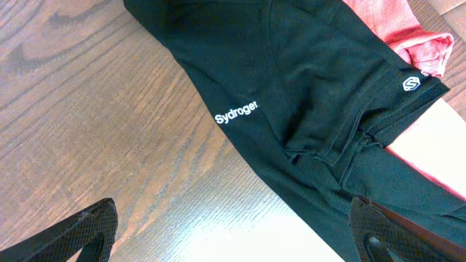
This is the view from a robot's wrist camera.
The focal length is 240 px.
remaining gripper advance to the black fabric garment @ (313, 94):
0.21 m
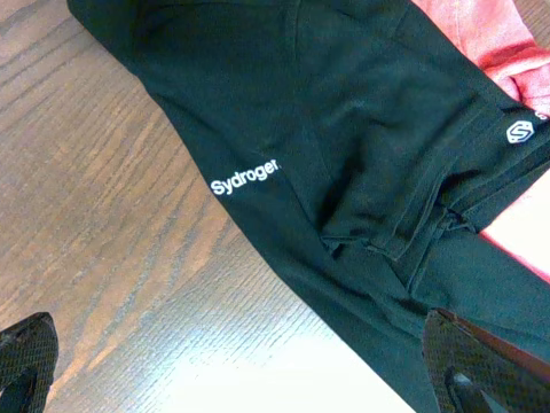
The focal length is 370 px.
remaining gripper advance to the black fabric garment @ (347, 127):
0.22 m
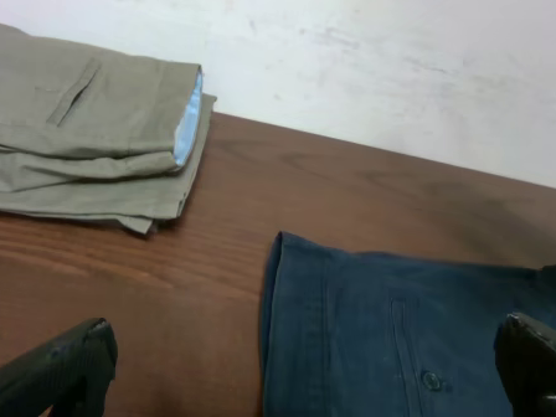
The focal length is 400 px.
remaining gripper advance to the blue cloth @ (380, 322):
0.18 m
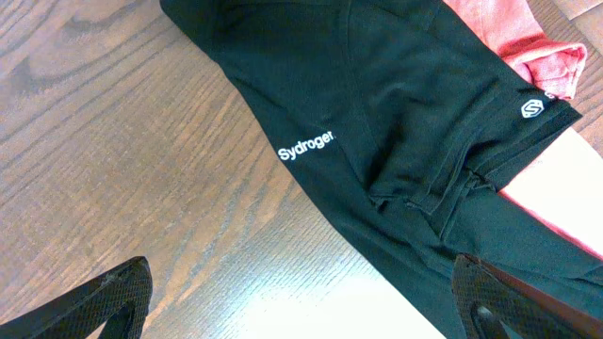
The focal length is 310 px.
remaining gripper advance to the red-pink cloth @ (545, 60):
0.24 m
